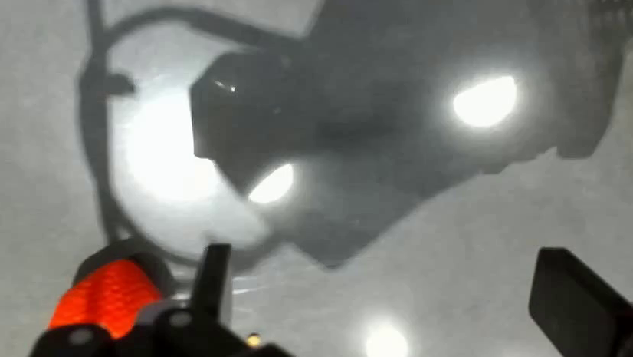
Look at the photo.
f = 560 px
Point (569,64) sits 23.3 cm from the camera.
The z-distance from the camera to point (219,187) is 23.1 cm.
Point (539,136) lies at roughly 24.0 cm from the camera.
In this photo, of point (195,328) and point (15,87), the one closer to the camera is point (195,328).
